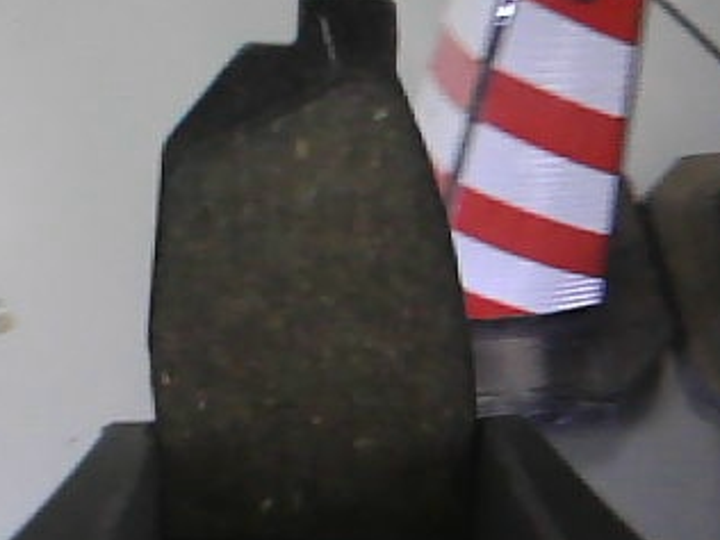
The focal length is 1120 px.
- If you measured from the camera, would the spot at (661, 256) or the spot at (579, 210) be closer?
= spot at (579, 210)
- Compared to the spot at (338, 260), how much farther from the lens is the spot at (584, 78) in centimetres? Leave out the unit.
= 77.9
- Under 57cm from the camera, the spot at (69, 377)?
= no
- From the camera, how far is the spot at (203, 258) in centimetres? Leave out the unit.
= 11.4
